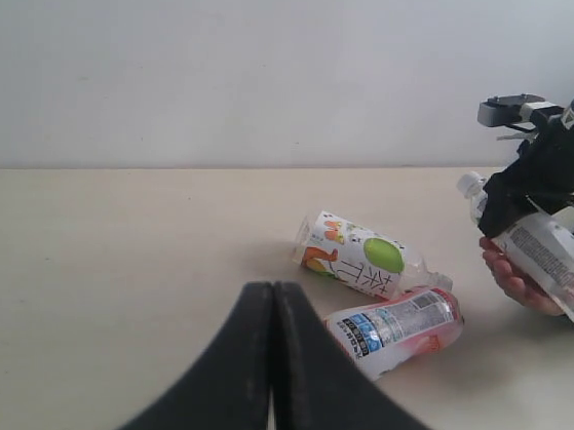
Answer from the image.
Prompt: Could you figure out which of the surface at (93,231) and the surface at (538,169) is farther away?
Response: surface at (93,231)

Prompt: Please tell me the depth of the surface at (2,24) as seen from the camera. (in cm) Leave out the unit.
Response: 53.2

Prompt: Guess how far the surface at (449,211) is from the lens. (in cm) Leave out the unit.
Response: 85.0

